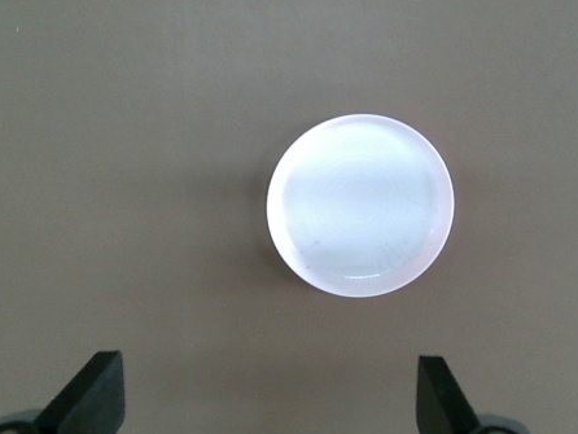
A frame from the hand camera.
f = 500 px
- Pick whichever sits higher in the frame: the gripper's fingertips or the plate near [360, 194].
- the plate near [360, 194]
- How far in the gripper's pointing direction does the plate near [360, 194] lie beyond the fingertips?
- 13.7 inches
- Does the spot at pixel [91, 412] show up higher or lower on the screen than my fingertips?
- lower
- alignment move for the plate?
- right: 2.7 inches, up: 0.4 inches
